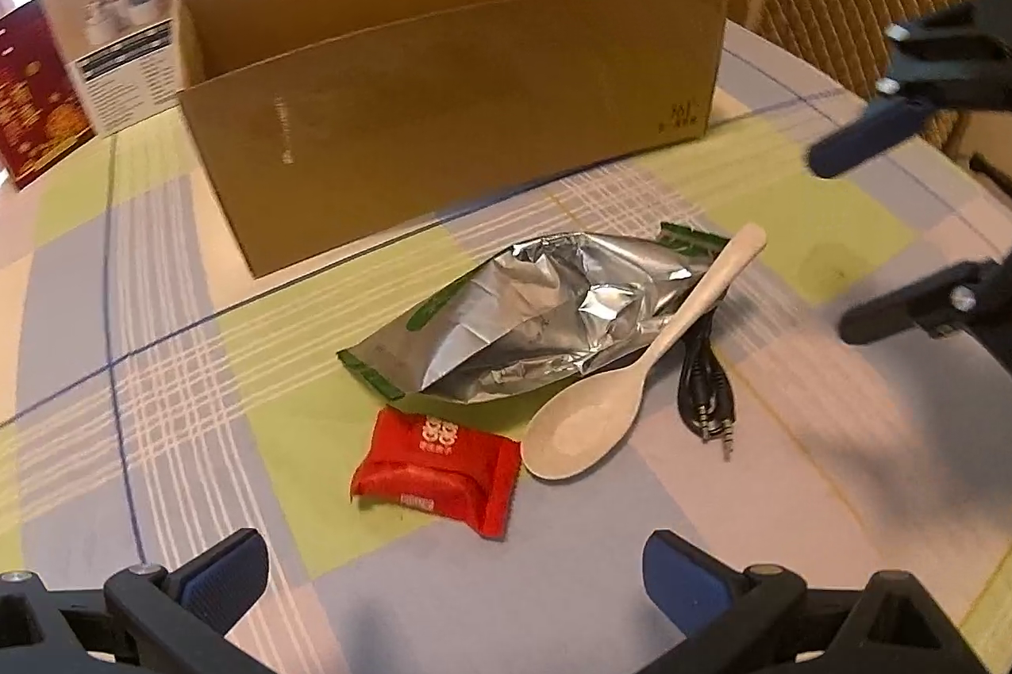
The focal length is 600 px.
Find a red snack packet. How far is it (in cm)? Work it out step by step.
Position in the image: (437, 479)
Endpoints: (367, 451), (514, 493)
Size in the image = √((514 − 367)² + (493 − 451)²) = 153 px
Real size ≈ 6.1 cm
Distance from the camera = focal length × real size / size in the image = 600 × 6.1 / 153 = 23.9 cm
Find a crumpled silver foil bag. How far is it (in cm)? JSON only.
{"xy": [532, 323], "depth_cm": 24.5}
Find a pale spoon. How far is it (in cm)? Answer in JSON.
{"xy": [616, 383], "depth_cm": 25.6}
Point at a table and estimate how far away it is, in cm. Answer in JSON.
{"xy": [72, 379], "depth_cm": 29.5}
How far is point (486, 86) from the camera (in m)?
0.28
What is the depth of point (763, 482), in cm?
23.5
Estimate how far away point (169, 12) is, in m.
0.40
